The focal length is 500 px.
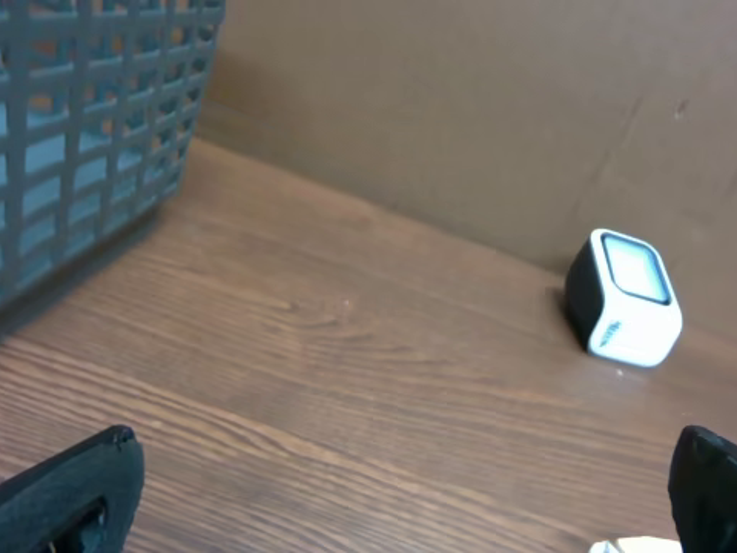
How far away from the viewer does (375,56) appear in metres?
0.558

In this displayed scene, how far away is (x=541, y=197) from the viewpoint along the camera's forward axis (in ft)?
1.933

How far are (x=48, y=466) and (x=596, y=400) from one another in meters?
0.422

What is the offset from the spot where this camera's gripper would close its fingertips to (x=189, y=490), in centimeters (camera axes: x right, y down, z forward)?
(-9.3, 7.1, 15.4)

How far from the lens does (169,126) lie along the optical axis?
13.99 inches

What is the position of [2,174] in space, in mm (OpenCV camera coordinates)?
(-158, -44, 225)

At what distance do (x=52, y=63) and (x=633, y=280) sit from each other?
48.3cm

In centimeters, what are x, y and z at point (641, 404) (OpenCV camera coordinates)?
(24.3, 11.4, 42.7)

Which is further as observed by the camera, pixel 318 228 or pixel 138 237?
pixel 318 228

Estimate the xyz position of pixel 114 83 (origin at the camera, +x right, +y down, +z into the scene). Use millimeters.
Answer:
(-134, -102, 271)

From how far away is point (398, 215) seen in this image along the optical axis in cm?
61.5

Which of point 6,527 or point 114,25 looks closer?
point 6,527

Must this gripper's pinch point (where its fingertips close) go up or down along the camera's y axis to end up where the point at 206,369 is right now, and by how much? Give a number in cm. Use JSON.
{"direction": "down", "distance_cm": 2.4}

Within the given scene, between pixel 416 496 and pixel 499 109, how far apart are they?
43.3cm

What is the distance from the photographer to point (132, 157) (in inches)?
12.78

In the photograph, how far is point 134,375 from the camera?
298 millimetres

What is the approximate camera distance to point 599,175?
0.564 m

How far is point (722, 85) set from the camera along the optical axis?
0.496 metres

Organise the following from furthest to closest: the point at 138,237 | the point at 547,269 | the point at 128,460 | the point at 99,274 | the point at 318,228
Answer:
the point at 547,269
the point at 318,228
the point at 138,237
the point at 99,274
the point at 128,460

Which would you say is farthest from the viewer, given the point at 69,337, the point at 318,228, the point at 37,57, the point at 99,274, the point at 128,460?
the point at 318,228

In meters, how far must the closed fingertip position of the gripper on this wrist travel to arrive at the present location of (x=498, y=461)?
0.257

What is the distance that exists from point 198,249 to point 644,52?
1.582 ft

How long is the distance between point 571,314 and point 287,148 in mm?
390

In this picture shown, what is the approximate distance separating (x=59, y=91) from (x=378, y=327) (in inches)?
10.35

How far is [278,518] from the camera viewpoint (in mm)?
250

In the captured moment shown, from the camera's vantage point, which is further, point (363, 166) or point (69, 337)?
point (363, 166)

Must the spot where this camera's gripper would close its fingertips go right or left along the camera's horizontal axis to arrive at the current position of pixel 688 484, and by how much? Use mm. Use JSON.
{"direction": "right", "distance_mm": 49}
